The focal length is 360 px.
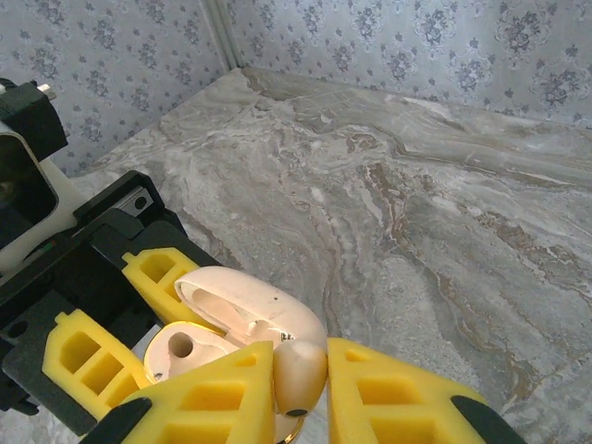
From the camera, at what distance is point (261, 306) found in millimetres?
102

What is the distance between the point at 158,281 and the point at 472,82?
1.713 ft

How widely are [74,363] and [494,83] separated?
0.55 m

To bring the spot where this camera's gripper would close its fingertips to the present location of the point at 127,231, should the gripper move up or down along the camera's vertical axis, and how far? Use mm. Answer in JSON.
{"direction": "up", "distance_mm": 32}

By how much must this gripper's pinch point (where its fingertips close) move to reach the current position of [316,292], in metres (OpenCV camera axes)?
(0.018, 0.037, 0.278)

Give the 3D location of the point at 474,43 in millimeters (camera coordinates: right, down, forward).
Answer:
(233, -235, 470)

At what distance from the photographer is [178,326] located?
117mm

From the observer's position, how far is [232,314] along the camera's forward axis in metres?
0.11

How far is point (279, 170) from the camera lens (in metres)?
0.52

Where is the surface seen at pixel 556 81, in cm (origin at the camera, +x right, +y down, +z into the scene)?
(31.5, -17.0, 43.6)

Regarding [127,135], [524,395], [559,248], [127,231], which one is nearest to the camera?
[127,231]

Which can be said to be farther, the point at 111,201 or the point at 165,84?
the point at 165,84

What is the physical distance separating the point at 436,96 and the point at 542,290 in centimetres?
35.3

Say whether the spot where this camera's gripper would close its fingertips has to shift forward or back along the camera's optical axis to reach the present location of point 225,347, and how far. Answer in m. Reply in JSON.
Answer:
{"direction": "forward", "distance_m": 0.020}

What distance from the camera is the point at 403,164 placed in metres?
0.47

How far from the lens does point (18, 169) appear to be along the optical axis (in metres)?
0.10

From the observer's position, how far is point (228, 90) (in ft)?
2.43

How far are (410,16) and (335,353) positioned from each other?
1.807 ft

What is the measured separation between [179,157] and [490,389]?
0.53 meters

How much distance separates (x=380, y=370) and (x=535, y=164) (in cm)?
45.0

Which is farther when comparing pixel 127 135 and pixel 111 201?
pixel 127 135

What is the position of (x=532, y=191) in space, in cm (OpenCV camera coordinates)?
(26.1, -3.4, 39.9)

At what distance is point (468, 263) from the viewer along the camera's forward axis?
0.36m

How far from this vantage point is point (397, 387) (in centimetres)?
7.1

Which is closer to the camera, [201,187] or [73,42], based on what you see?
[201,187]

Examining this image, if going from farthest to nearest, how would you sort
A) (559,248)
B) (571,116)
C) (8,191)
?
(571,116) → (559,248) → (8,191)

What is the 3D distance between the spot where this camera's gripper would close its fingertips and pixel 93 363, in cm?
7.1
